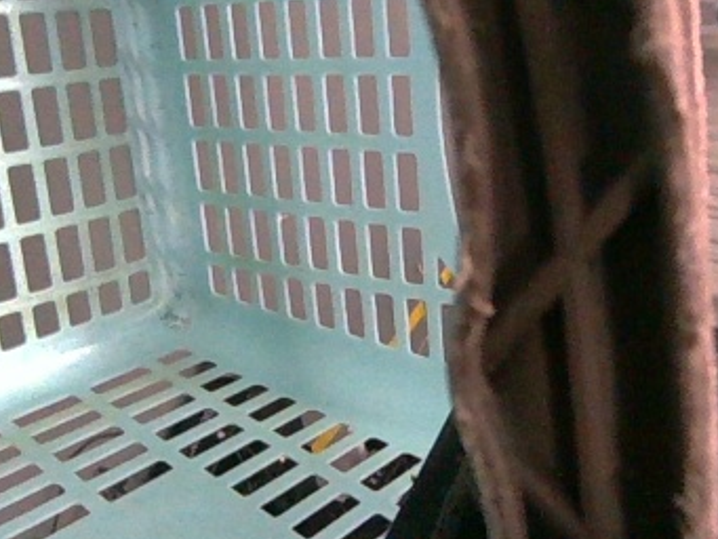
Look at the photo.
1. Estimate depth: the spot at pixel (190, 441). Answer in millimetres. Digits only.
296
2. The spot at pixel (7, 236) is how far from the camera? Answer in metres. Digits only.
0.332
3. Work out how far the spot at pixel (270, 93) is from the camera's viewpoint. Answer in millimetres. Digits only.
319
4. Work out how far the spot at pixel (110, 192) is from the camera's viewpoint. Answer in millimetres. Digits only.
360
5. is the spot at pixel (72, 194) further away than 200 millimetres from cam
Yes.
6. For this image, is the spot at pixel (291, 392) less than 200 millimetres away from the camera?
No.
